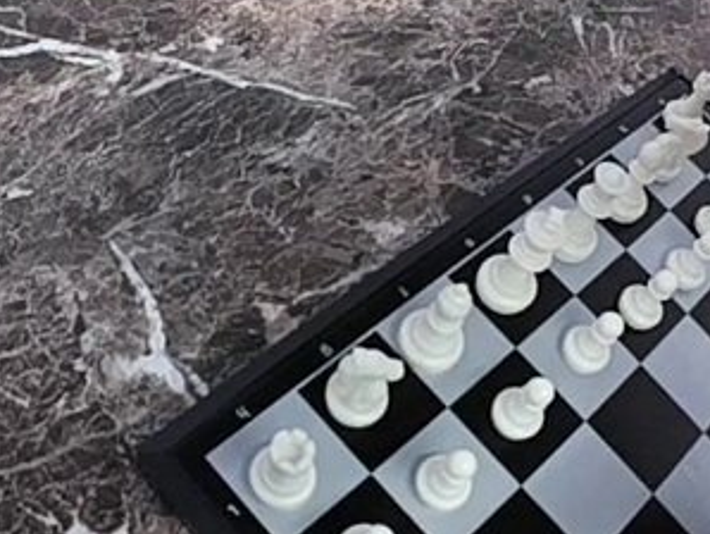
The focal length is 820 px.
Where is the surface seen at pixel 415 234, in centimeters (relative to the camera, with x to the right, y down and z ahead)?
(2.1, -1.1, 28.7)

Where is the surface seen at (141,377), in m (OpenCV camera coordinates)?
(-0.065, 0.033, 0.242)

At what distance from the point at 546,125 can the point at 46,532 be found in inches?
9.56

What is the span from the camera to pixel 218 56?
0.314 meters

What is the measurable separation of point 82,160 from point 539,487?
188 mm

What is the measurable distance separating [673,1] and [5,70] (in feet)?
1.074

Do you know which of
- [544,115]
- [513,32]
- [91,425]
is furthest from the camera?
[513,32]

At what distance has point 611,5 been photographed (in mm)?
384

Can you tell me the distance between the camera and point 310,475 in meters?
0.211

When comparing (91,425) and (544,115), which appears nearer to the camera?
(91,425)

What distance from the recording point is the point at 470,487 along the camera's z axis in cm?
22.4

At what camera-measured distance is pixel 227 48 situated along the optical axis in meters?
0.317

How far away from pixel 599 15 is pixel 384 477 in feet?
0.865

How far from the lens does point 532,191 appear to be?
0.286 meters

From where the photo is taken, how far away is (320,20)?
13.18 inches

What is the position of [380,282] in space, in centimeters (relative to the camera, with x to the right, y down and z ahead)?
(0.8, 0.5, 25.5)

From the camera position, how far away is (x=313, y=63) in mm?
321

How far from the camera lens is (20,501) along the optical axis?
0.215 m

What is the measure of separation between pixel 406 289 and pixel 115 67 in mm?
145

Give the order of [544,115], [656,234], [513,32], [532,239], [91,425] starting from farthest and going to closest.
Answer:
1. [513,32]
2. [544,115]
3. [656,234]
4. [532,239]
5. [91,425]

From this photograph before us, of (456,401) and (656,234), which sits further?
(656,234)

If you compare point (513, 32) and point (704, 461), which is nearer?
point (704, 461)

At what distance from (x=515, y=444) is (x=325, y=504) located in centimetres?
6.0
